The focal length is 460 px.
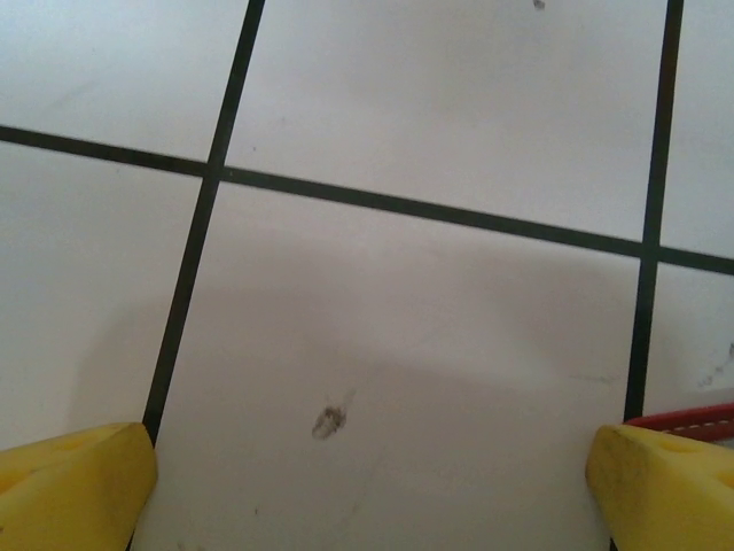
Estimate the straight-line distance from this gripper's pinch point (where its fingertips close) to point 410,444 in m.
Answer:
0.008

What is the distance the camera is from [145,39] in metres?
0.11

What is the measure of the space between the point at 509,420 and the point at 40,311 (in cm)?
10.4

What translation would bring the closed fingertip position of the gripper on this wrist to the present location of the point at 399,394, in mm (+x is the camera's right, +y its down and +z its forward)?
(6, -10, 2)

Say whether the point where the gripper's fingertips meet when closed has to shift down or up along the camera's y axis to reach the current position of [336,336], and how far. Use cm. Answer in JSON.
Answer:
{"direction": "up", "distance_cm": 2.2}

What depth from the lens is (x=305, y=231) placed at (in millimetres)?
101

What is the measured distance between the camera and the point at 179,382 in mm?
97

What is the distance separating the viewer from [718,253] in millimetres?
100

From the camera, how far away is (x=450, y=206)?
0.10 m

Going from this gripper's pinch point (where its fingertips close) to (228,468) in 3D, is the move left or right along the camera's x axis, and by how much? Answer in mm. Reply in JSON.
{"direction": "left", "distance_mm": 30}

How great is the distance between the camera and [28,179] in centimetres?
10.4

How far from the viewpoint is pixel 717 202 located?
102 millimetres

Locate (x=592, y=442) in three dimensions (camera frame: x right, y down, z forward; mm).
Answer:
(48, 35, 95)

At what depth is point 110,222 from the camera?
102 mm

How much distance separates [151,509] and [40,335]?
0.146 feet

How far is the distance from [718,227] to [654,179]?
1.7cm

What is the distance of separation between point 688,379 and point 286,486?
88 mm

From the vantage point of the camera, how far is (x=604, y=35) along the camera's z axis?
0.354 ft

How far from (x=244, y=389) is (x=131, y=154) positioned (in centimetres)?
6.0

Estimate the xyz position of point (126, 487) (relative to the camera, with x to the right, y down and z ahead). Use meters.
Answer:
(-0.045, 0.039, 0.085)

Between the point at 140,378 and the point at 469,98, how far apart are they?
9.7cm

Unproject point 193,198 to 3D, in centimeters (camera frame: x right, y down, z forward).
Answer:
(-3.9, -1.8, 10.3)
